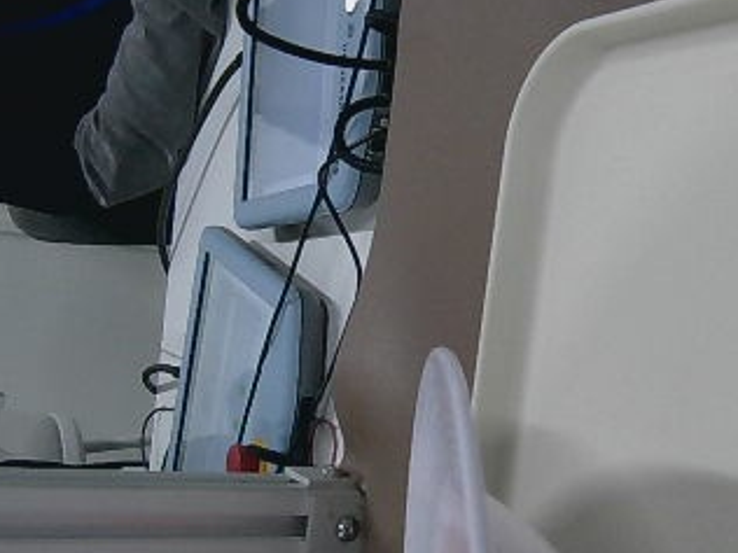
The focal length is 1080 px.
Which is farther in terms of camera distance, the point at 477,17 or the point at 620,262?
the point at 477,17

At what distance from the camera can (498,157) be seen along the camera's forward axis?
0.36m

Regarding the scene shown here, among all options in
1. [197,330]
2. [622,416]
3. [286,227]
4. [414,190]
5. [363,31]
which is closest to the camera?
[622,416]

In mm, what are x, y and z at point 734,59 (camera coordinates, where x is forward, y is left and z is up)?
(267, -90, 53)

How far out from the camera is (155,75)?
105.9 cm

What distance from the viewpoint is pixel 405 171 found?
42.4cm

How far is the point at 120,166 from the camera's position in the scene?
3.751 feet

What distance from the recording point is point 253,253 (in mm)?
810

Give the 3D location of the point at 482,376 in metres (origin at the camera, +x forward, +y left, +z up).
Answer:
(0.336, -0.035, -0.031)

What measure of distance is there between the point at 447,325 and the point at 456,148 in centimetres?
6.4

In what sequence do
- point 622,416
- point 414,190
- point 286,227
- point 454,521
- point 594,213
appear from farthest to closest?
point 286,227 → point 414,190 → point 594,213 → point 622,416 → point 454,521

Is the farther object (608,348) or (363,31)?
(363,31)

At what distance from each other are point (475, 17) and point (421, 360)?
4.85 inches

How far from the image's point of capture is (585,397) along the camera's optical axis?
0.30 meters

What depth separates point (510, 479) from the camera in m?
0.33

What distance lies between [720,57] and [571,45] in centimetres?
5.3

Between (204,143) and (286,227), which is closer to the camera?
(286,227)

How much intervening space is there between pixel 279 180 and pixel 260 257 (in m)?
0.06

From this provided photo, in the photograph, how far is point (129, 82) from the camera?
3.534 ft

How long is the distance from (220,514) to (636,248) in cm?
19.2

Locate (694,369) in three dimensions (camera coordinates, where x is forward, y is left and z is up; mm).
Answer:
(266, -81, -23)

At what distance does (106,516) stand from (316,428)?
36.0 centimetres

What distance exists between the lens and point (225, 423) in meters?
0.82
